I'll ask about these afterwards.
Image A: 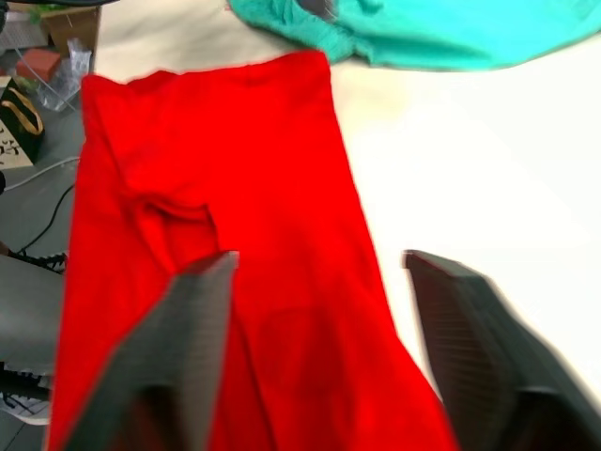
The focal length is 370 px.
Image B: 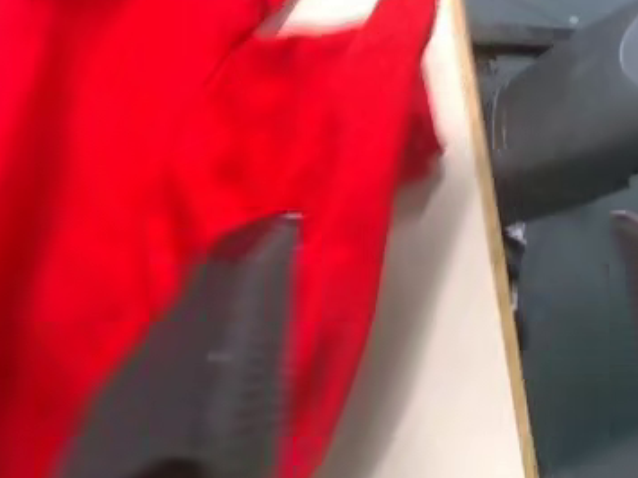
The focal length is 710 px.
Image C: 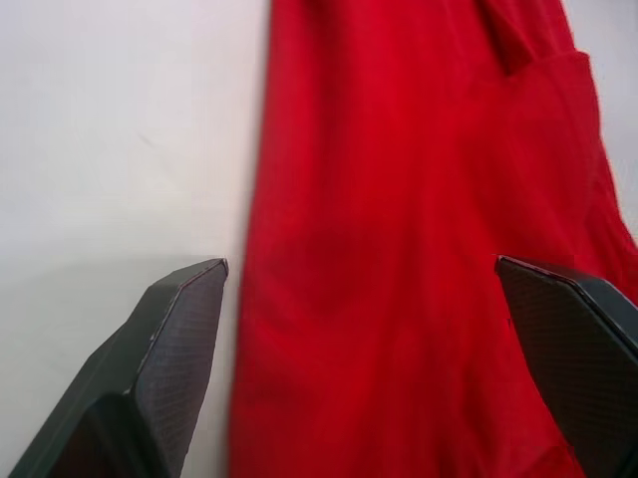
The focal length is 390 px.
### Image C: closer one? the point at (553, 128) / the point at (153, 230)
point at (153, 230)

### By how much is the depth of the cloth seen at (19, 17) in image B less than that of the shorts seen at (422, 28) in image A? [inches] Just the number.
4.9

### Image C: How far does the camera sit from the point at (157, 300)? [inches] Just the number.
2.7

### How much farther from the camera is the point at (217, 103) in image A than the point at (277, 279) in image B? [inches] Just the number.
7.5

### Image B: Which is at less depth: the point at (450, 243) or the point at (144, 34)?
point at (450, 243)

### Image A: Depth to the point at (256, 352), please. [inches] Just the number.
6.5

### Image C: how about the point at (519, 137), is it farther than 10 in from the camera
No.

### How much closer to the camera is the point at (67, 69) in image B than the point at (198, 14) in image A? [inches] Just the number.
7.1

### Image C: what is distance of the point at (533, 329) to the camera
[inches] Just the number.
3.3

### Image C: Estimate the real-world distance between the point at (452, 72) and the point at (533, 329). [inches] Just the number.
5.6

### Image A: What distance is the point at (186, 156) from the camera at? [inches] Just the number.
9.2

